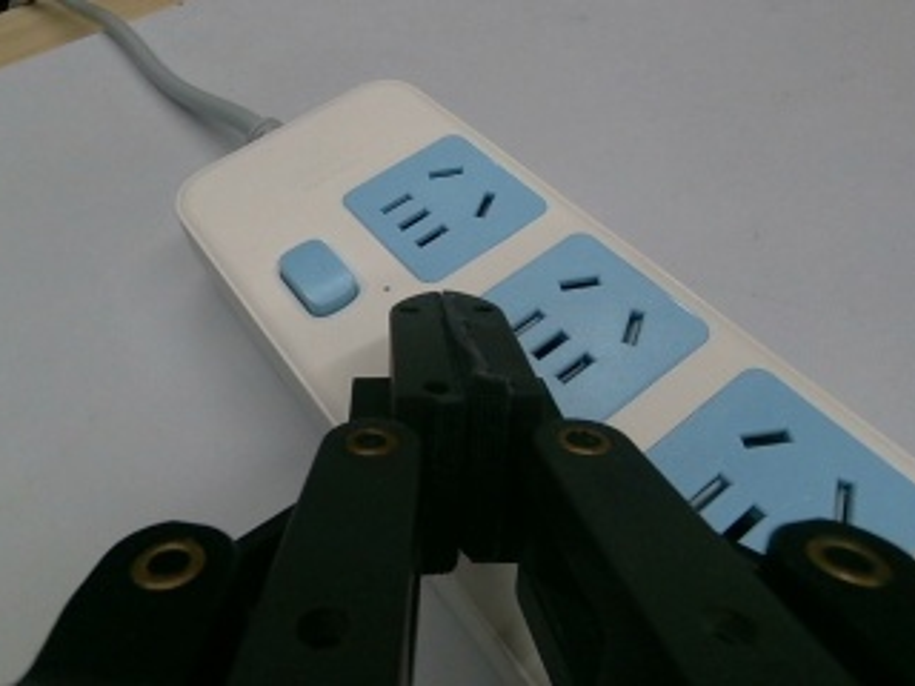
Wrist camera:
<question>From this photo, how wide is the blue switch? Report lengths in centimetres.</question>
<answer>1.1 cm</answer>
